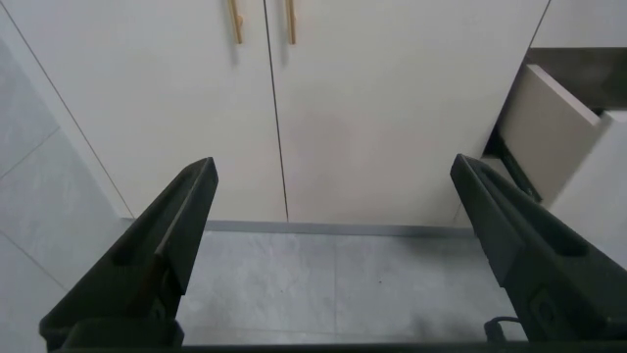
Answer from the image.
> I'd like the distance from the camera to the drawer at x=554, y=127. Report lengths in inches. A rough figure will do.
roughly 18in
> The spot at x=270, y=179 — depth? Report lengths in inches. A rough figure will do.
roughly 28in
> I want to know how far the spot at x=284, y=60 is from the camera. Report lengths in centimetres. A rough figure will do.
roughly 52cm
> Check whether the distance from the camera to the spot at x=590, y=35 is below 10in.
no
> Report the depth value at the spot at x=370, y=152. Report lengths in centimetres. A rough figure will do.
roughly 65cm
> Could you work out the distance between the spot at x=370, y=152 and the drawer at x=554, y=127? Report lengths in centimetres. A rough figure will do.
roughly 30cm
